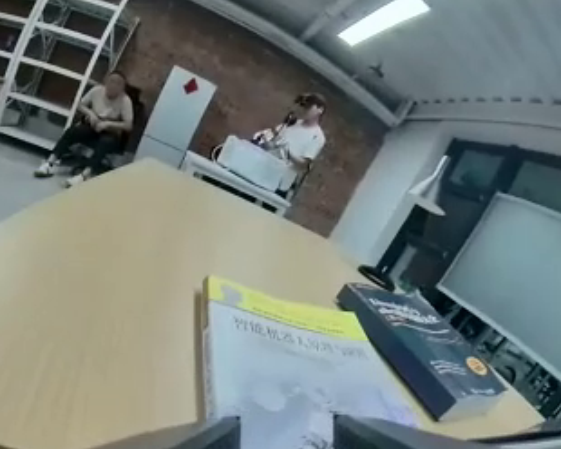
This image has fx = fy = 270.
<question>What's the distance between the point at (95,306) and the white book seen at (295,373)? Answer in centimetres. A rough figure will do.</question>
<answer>Straight line: 15 centimetres.</answer>
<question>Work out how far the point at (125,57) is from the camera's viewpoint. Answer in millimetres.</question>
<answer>Depth: 3111 millimetres.</answer>
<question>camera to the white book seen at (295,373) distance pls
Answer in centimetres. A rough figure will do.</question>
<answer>The depth is 18 centimetres.</answer>
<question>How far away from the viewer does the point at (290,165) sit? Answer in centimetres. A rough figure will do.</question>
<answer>I'd say 233 centimetres.</answer>
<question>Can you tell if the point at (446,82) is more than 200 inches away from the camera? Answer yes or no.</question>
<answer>no</answer>
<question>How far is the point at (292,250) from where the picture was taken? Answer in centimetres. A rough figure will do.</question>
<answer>64 centimetres from the camera.</answer>
